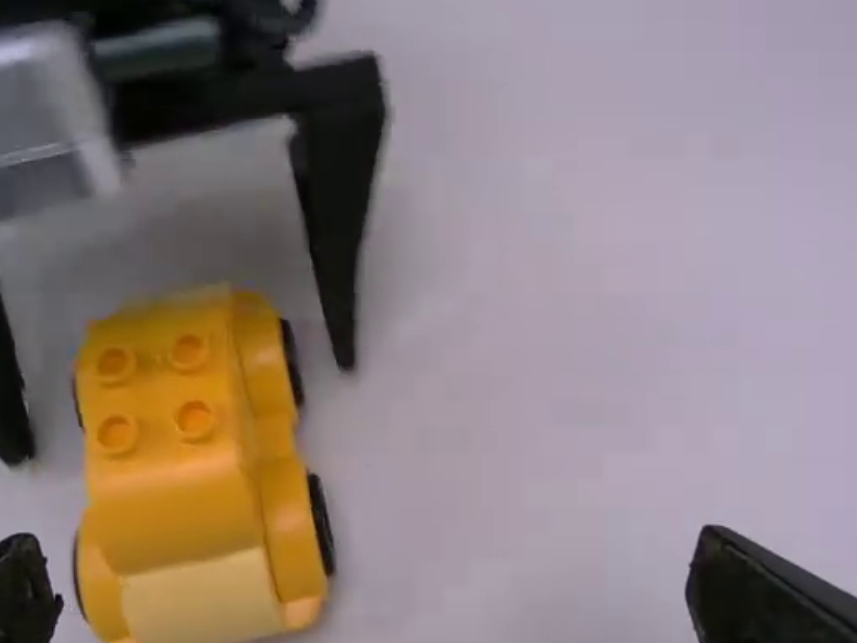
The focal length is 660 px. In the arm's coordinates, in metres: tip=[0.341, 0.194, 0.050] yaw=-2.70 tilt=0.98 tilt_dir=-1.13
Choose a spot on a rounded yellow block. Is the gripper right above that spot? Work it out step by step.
Rounded yellow block: at (201, 550)
Where the gripper would land: (369, 631)
Gap right in the image ≈ -0.037 m
Gap up in the image ≈ 0.013 m
Image right, in the arm's axes = (cos(yaw), sin(yaw)) = (cos(-2.70), sin(-2.70)) = (-0.904, -0.427)
Image up, in the arm's axes = (-sin(yaw), cos(yaw)) = (0.427, -0.904)
Move = gap right × image right + gap up × image up = -0.037 × (-0.904, -0.427) + 0.013 × (0.427, -0.904) = (0.039, 0.004) m
Target = tip + move = (0.341, 0.194) + (0.039, 0.004) = (0.380, 0.198) m
Distance to move = √(0.039² + 0.004²) = 0.039 m
Lined up (within 0.02 m)? 0.039 ≥ 0.02, so no
